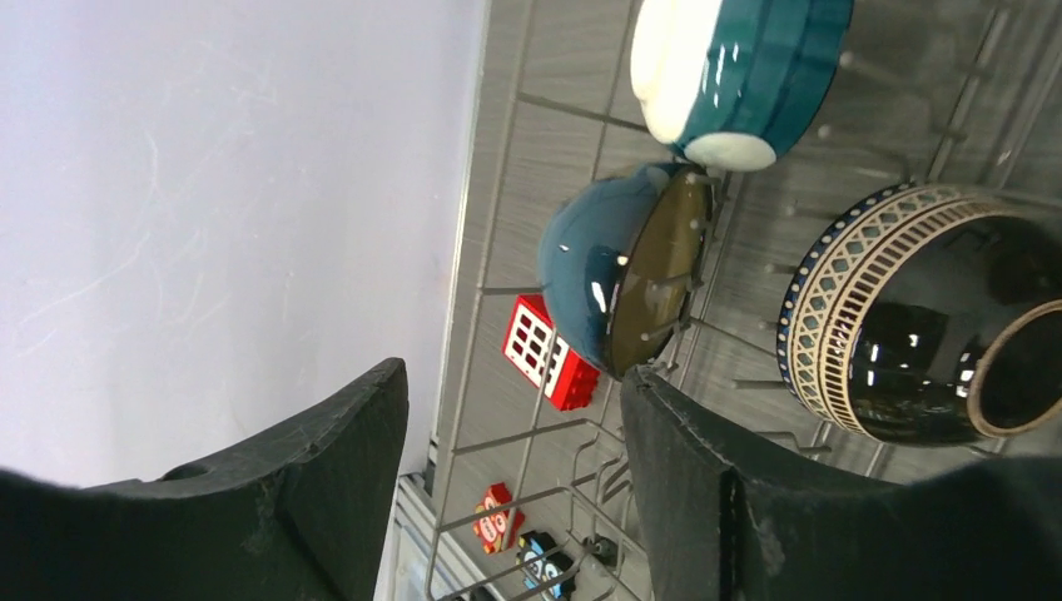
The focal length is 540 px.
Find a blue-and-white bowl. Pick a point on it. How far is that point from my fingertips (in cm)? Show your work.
Where the fingertips would meet: pixel (513, 373), depth: about 14.9 cm
Blue-and-white bowl: pixel (735, 59), depth: about 21.7 cm
Ahead = object depth - fingertip depth = 21.7 - 14.9 = 6.8 cm
Right of the fingertips: about 8.8 cm
Down from the fingertips: about -11.8 cm
Distance = sqrt(ahead^2 + right^2 + down^2) = sqrt(6.8^2 + 8.8^2 + (-11.8)^2) = 16.2 cm
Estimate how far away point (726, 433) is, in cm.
9.3
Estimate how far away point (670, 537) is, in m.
0.10
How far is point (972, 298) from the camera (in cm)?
17.7
